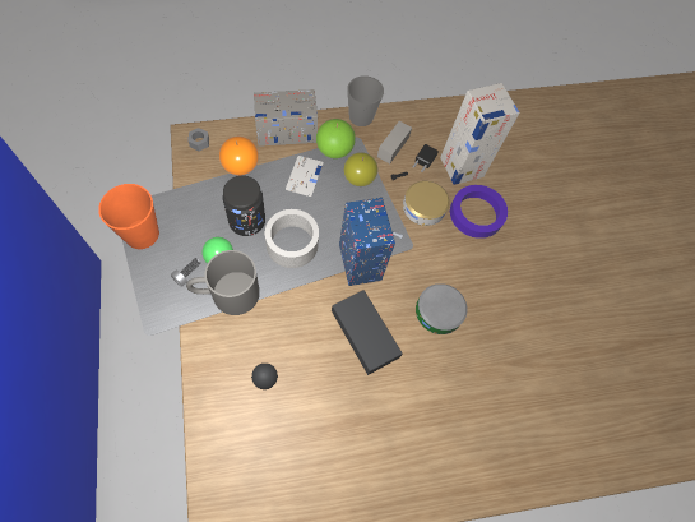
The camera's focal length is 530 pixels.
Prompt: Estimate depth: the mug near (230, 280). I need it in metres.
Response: 0.951

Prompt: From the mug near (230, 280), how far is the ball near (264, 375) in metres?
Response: 0.197

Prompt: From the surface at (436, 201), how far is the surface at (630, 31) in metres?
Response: 1.721

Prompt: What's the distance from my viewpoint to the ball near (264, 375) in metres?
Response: 0.849

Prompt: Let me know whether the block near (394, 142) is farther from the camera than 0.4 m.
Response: yes

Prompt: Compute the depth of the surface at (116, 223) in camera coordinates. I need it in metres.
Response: 0.935

